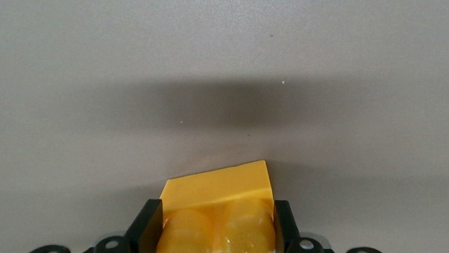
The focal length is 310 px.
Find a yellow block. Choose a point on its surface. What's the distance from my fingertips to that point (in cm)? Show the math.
Where the fingertips would meet: at (217, 215), depth: about 16.4 cm
Yellow block: at (217, 211), depth: about 15.3 cm
Forward = object depth - fingertip depth = 15.3 - 16.4 = -1.1 cm
Right of the fingertips: about 0.1 cm
Down from the fingertips: about -0.6 cm
Distance = sqrt(forward^2 + right^2 + down^2) = sqrt((-1.1)^2 + 0.1^2 + (-0.6)^2) = 1.3 cm
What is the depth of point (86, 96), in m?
0.18
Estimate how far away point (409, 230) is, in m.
0.20
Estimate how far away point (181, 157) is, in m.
0.19
